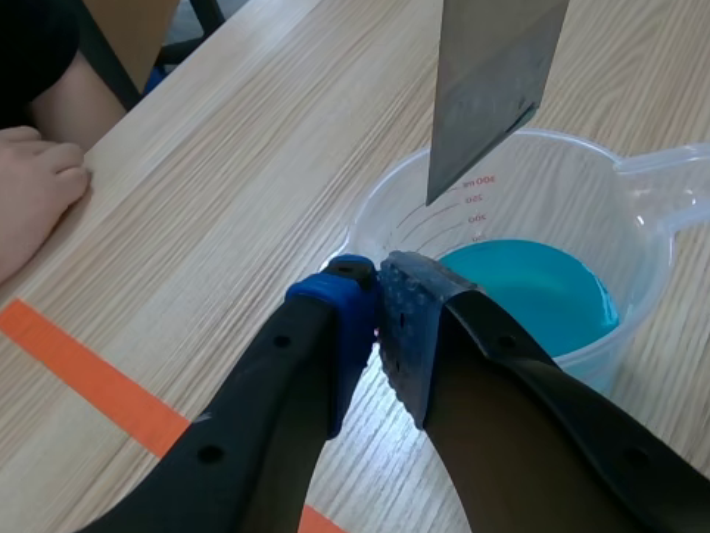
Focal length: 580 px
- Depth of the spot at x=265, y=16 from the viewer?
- roughly 46.3 centimeters
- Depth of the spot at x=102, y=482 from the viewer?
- roughly 25.2 centimeters
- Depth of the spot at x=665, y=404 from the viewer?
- roughly 21.7 centimeters
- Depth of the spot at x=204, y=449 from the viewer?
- roughly 6.8 centimeters
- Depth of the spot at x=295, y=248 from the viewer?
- roughly 30.7 centimeters
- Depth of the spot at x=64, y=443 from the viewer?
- roughly 26.9 centimeters
